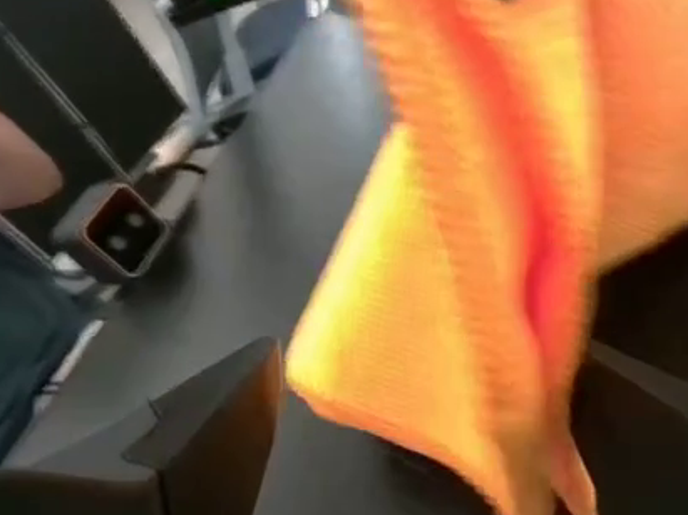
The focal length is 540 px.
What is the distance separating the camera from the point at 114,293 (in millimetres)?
326

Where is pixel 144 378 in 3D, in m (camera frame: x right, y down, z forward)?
(-0.094, 0.058, 0.260)

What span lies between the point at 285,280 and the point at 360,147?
9.8cm

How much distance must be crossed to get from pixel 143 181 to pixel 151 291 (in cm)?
7.6

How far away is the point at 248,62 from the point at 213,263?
1261mm

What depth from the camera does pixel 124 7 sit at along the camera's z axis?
249.9 centimetres

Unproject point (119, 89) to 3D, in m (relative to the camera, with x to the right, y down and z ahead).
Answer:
(-1.007, -0.757, 2.483)

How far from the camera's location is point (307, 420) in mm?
204

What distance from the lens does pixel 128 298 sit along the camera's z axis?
1.033 feet

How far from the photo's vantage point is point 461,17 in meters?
0.078

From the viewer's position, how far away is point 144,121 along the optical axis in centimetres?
259.4

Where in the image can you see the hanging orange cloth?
(498,263)

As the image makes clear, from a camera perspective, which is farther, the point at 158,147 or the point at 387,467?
the point at 158,147

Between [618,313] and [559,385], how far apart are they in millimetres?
99

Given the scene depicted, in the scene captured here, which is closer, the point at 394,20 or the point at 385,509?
the point at 394,20

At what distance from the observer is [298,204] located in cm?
30.4

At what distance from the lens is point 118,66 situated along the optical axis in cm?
246.3

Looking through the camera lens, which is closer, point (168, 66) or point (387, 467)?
point (387, 467)
